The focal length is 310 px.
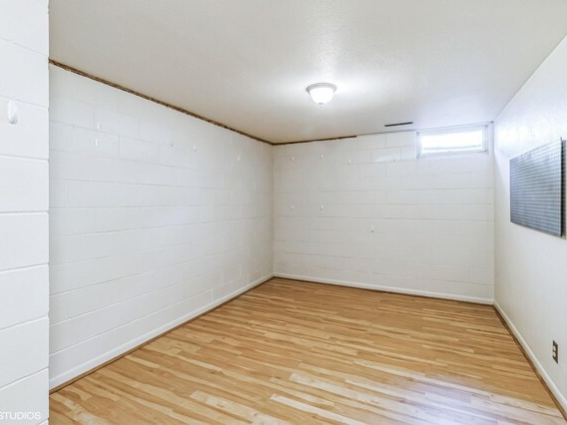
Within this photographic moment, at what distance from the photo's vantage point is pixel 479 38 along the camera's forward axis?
209cm

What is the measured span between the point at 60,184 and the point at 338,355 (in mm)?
2780

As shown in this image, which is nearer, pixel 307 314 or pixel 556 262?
pixel 556 262

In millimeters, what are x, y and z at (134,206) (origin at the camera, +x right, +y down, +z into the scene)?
(-1470, -64, 3008)

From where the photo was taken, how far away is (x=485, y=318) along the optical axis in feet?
12.4

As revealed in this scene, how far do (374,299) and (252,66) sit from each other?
11.7 feet

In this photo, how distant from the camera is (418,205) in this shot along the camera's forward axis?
473 centimetres

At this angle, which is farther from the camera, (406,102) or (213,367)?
(406,102)

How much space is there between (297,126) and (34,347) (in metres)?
3.96

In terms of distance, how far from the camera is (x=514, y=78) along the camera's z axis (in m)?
2.75

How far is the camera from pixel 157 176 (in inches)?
129

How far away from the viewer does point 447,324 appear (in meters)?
3.60

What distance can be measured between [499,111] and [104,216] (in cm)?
448

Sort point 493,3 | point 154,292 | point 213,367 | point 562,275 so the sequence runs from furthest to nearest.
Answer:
point 154,292
point 213,367
point 562,275
point 493,3

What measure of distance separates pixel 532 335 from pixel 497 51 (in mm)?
2380

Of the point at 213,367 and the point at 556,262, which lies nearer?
the point at 556,262

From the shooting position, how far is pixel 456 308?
415 centimetres

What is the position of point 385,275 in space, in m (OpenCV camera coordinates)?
(1.63, 1.01, 4.96)

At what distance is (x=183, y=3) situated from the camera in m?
1.71

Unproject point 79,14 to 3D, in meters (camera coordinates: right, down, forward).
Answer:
(-1.20, -1.16, 1.79)

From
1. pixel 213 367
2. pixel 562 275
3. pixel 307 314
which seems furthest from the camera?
pixel 307 314

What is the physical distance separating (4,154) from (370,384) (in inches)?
103

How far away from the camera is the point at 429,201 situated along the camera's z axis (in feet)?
15.3
